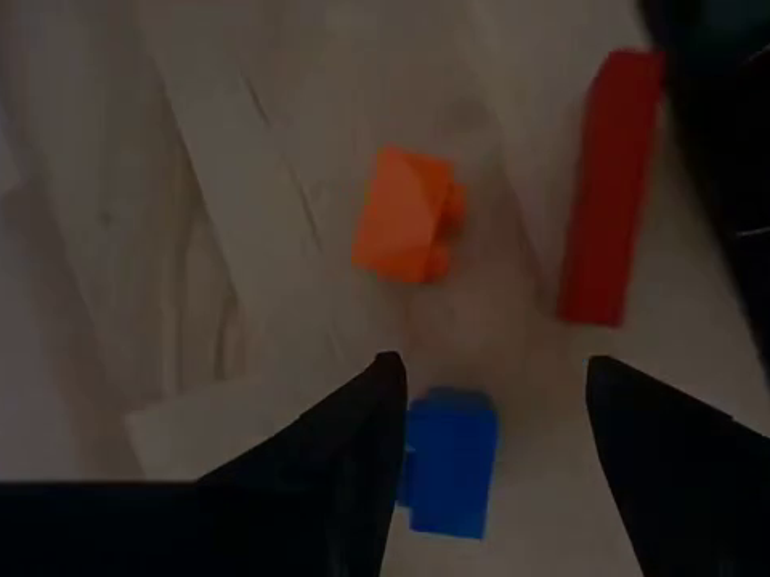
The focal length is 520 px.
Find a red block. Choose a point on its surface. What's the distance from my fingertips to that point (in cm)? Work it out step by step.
Where the fingertips would meet: at (505, 383), depth: about 11.0 cm
Red block: at (620, 122), depth: about 14.4 cm
Ahead = object depth - fingertip depth = 14.4 - 11.0 = 3.4 cm
Right of the fingertips: about 3.5 cm
Down from the fingertips: about -6.6 cm
Total distance = sqrt(ahead^2 + right^2 + down^2) = sqrt(3.4^2 + 3.5^2 + (-6.6)^2) = 8.2 cm
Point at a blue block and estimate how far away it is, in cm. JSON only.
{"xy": [451, 417], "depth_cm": 13.5}
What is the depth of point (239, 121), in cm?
16.7
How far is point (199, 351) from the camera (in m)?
0.165
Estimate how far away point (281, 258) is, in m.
0.166
